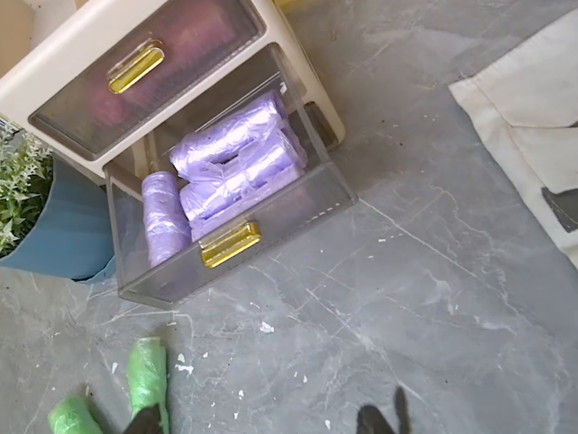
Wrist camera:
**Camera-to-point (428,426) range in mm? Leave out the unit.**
327

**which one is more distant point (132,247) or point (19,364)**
point (19,364)

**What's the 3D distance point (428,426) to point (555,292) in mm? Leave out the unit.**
127

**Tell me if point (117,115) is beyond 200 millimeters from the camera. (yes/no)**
yes

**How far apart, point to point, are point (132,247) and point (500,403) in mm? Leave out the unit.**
289

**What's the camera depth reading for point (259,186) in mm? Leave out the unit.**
333

